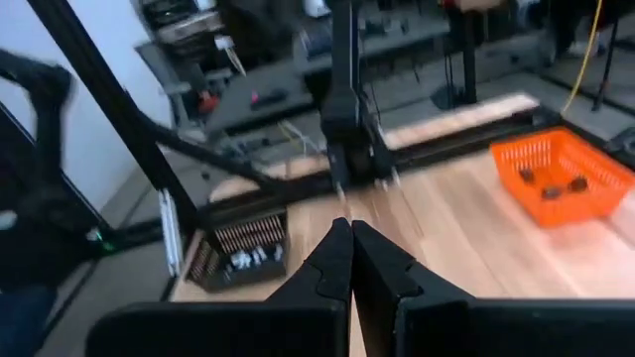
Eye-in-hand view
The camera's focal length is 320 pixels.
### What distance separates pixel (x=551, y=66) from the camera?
269.1cm

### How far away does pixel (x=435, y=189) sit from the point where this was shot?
55.7cm

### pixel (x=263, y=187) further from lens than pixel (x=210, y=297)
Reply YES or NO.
YES

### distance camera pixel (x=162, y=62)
247.7cm

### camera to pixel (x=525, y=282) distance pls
37.5cm

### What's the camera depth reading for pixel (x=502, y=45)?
336.5cm

